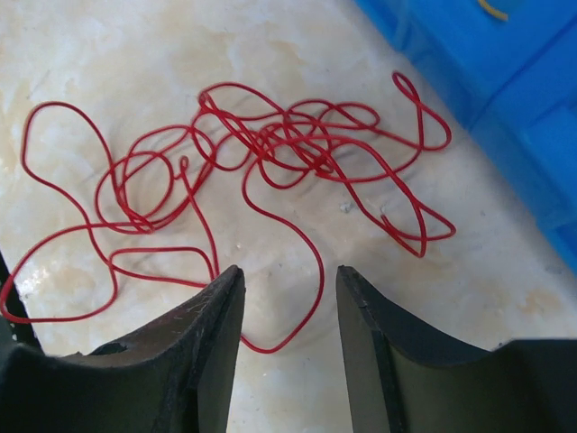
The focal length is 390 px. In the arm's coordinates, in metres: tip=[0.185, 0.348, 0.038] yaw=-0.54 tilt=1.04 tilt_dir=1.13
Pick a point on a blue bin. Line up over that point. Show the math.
Blue bin: at (558, 81)
Spot straight below the gripper: (301, 274)
Offset right in the picture ≈ 0.077 m
Offset up in the picture ≈ 0.047 m
Picture right, in the arm's axes = (cos(yaw), sin(yaw)) = (cos(-0.54), sin(-0.54)) = (0.858, -0.514)
Picture up, in the arm's axes = (-sin(yaw), cos(yaw)) = (0.514, 0.858)
Move = offset right × picture right + offset up × picture up = 0.077 × (0.858, -0.514) + 0.047 × (0.514, 0.858) = (0.090, 0.001) m
Goal = tip + move = (0.185, 0.348) + (0.090, 0.001) = (0.275, 0.349) m
Distance to move = √(0.090² + 0.001²) = 0.090 m
Lined up before the move (within 0.02 m)? 0.090 ≥ 0.02, so no
